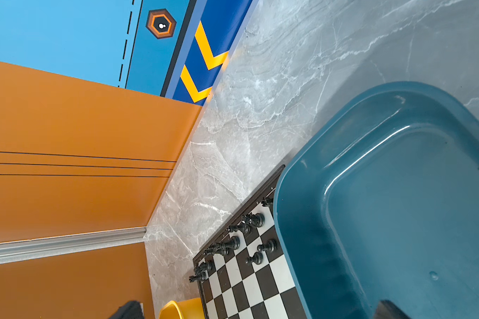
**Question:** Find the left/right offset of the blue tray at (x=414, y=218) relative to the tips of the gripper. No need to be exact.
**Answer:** For the blue tray at (x=414, y=218): 13 cm right.

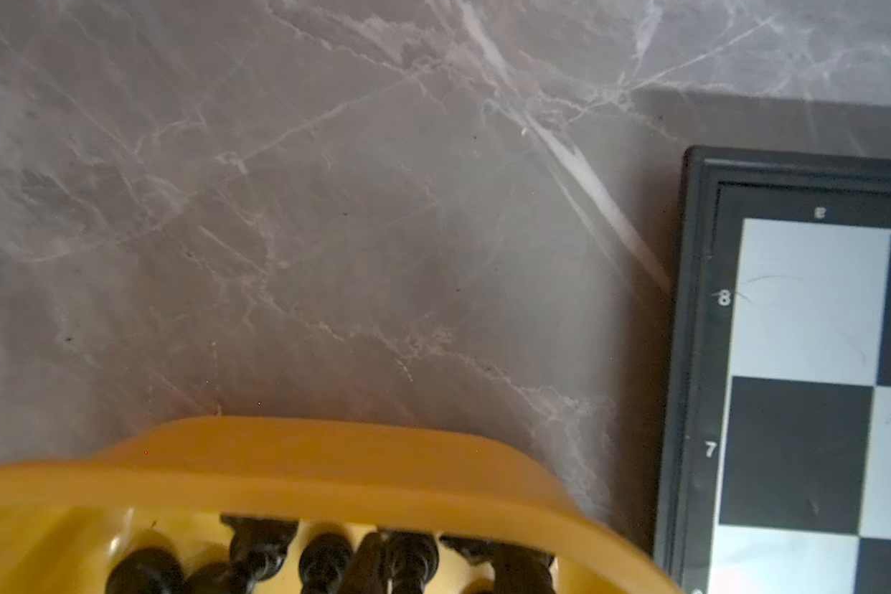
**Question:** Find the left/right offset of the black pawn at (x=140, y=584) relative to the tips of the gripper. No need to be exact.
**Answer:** For the black pawn at (x=140, y=584): 8 cm left.

